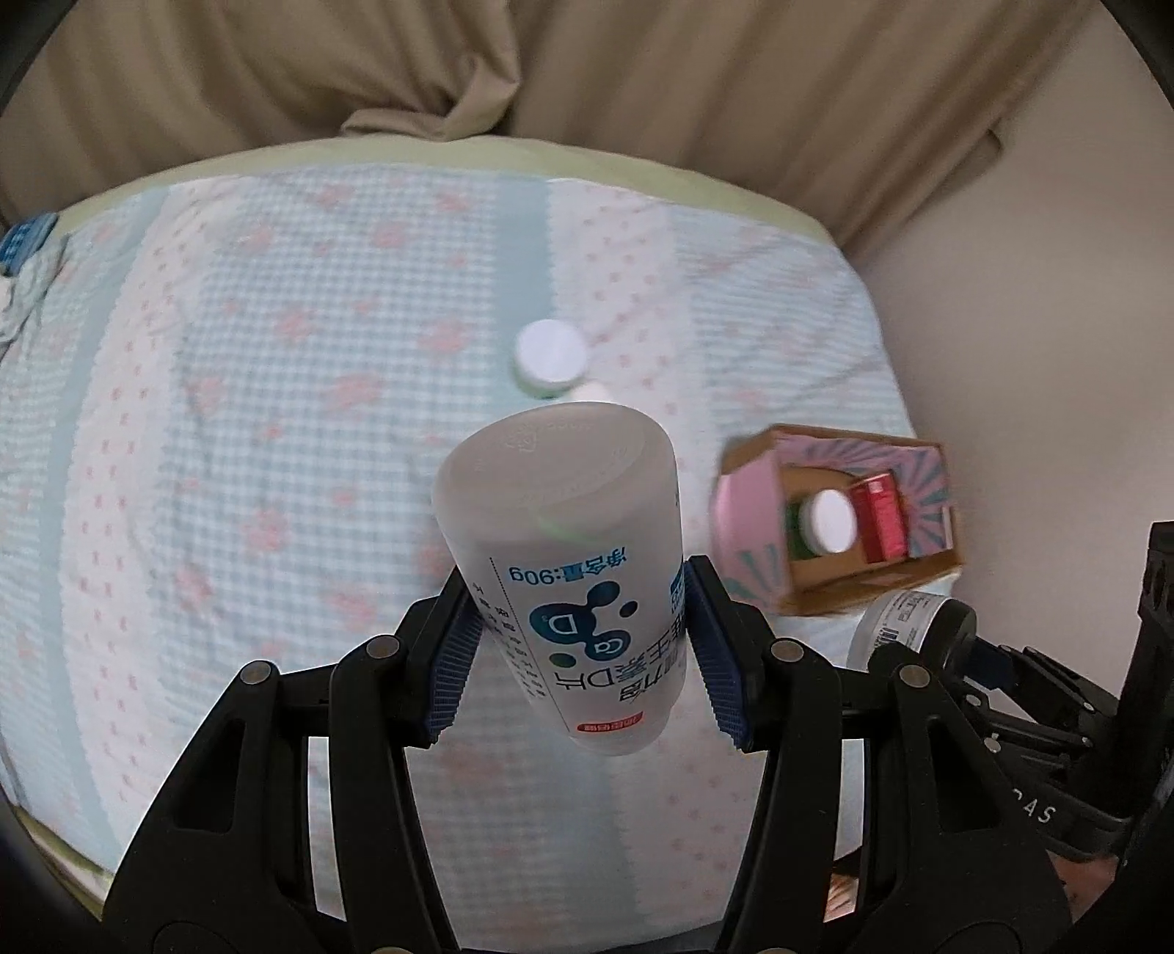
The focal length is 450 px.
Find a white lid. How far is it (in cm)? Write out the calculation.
Pixel: (552, 352)
Edge pixels: (514, 356), (588, 356)
Size in pixels = 588 - 514 = 74 px
Actual size ≈ 6.9 cm
Distance from the camera = focal length · actual size / size in pixels = 450 · 6.9 / 74 = 42.0 cm
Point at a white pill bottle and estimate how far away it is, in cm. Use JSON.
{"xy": [556, 505], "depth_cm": 7.6}
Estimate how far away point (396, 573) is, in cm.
33.7
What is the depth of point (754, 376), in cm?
51.0
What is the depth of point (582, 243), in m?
0.506
